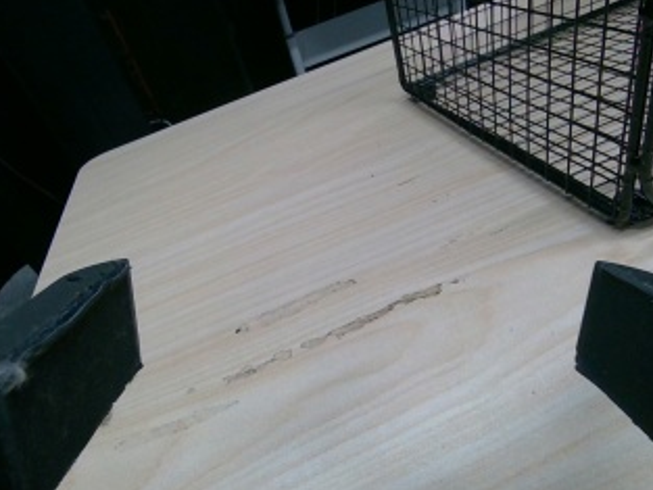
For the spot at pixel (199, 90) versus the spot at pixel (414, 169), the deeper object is the spot at pixel (199, 90).
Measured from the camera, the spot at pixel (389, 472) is 13.5 cm away.
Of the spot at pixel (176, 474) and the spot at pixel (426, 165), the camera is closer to the spot at pixel (176, 474).
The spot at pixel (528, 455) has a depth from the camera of 12.8 cm.
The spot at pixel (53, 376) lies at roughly 6.2 cm from the camera.
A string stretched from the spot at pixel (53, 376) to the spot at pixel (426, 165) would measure 23.0 cm.
